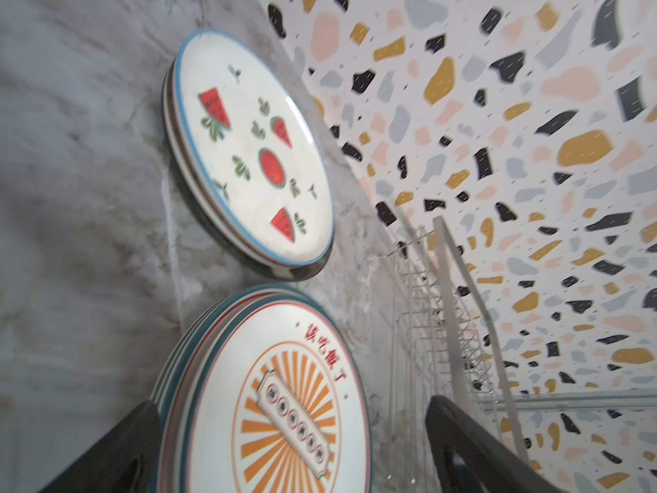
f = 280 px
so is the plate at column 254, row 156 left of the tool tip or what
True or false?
True.
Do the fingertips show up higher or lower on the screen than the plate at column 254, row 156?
Lower.
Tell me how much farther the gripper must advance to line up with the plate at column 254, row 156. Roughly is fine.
19cm.
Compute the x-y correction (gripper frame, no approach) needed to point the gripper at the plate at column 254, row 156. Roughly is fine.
Left 3cm, up 5cm.
